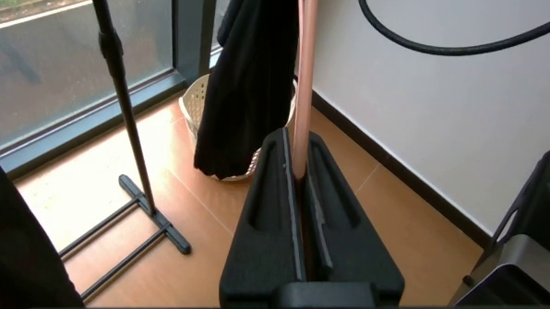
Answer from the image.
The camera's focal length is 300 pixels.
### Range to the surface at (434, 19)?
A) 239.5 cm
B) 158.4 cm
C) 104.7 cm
C) 104.7 cm

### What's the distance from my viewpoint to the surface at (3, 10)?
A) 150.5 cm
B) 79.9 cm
B) 79.9 cm

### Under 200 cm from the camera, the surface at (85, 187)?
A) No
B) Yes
B) Yes

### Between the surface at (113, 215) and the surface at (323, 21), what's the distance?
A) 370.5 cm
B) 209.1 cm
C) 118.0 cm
C) 118.0 cm

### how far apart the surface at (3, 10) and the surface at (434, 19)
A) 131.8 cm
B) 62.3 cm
A) 131.8 cm

